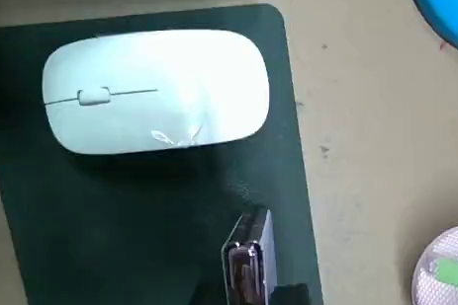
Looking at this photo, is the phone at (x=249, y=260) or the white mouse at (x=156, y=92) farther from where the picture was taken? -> The white mouse, it's more distant.
